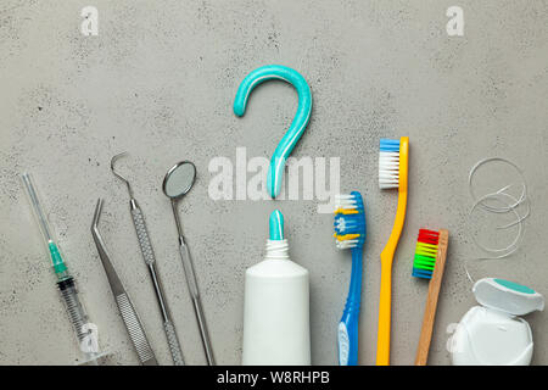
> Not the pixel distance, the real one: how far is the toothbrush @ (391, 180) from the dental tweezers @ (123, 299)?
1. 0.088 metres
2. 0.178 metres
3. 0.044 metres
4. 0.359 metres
2
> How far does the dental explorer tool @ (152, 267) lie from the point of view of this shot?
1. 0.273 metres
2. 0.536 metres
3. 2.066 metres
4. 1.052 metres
2
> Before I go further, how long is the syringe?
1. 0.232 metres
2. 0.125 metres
2
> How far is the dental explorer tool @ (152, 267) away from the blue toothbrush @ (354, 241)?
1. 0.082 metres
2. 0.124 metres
2
